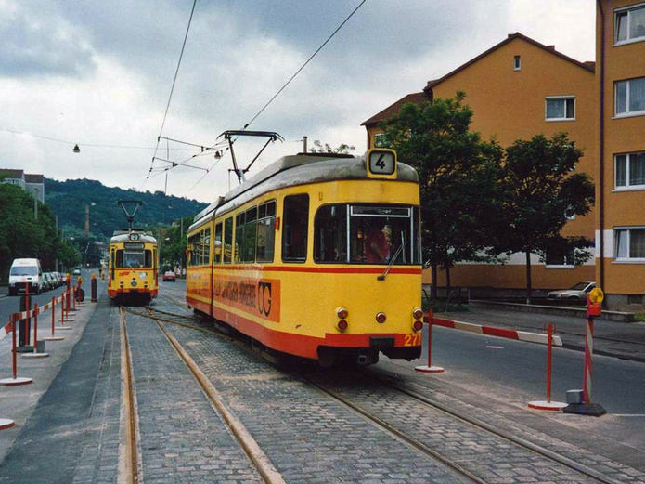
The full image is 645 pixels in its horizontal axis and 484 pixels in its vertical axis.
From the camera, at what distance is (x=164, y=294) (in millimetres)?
45290

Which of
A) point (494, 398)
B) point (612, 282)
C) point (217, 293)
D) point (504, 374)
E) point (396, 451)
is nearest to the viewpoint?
point (396, 451)

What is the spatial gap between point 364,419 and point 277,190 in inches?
162

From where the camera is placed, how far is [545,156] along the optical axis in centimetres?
2978

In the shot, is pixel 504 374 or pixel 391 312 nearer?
pixel 391 312

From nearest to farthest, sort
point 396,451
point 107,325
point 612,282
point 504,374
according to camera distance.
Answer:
1. point 396,451
2. point 504,374
3. point 107,325
4. point 612,282

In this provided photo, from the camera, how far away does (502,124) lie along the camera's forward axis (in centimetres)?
4049

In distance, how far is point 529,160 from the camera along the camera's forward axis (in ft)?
97.7

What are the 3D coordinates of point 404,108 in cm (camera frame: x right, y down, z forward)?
(320, -523, 2821)

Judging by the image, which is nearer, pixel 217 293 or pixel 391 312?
pixel 391 312

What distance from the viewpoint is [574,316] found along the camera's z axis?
24.9 metres

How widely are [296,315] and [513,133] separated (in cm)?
3299

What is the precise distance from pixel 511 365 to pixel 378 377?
3.35 m

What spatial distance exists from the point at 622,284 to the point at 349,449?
76.6 feet

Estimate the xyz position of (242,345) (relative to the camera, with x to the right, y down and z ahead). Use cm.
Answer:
(-168, 217, 1523)

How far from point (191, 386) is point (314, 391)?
1.69 metres

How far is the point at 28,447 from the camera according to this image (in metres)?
6.79

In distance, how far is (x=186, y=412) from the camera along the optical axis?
317 inches

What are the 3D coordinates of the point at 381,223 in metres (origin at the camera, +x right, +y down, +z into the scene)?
(0.80, -0.25, 9.69)

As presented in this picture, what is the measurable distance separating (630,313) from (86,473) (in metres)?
21.1

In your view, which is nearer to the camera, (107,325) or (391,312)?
(391,312)

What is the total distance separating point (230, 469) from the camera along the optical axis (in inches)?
227

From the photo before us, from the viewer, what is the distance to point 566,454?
6.41 metres
